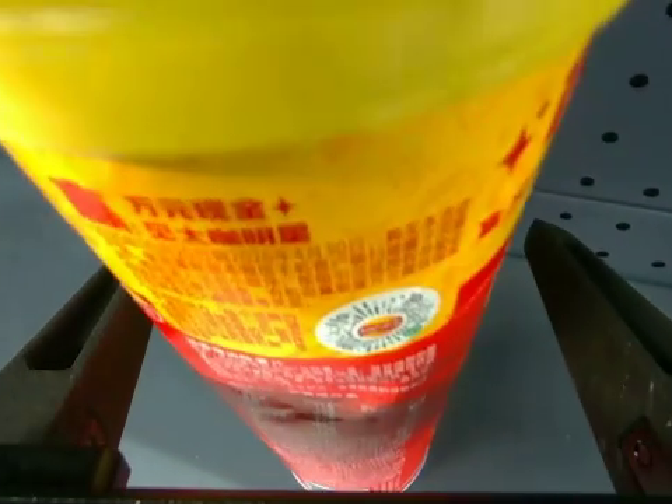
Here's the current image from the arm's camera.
range to pixel (620,70): 0.17 m
pixel (72,457) camera depth: 0.06 m
distance from pixel (662,188) to pixel (595,191): 0.02 m
